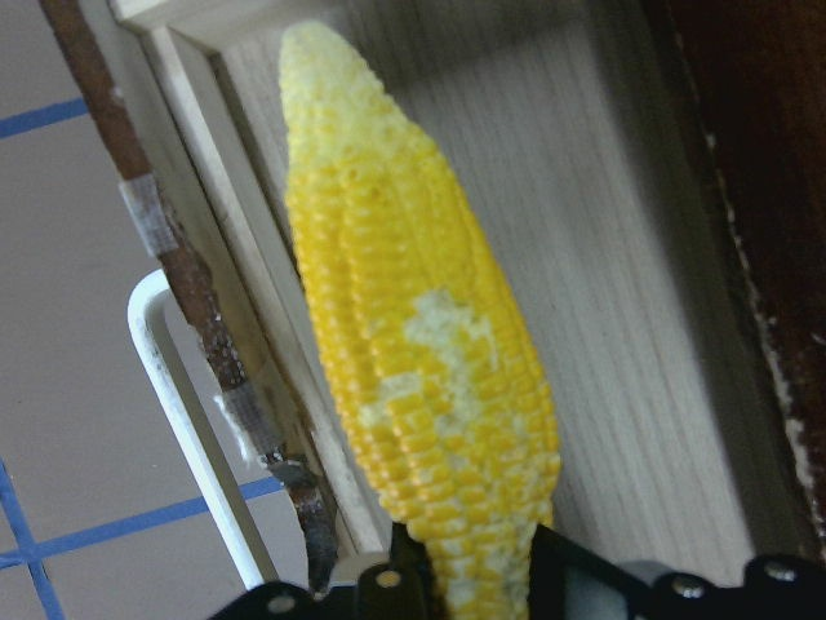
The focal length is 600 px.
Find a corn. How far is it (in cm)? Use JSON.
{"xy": [434, 371], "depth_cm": 12.1}
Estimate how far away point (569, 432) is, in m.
0.239
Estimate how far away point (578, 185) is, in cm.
22.7
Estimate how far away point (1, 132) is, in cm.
33.5
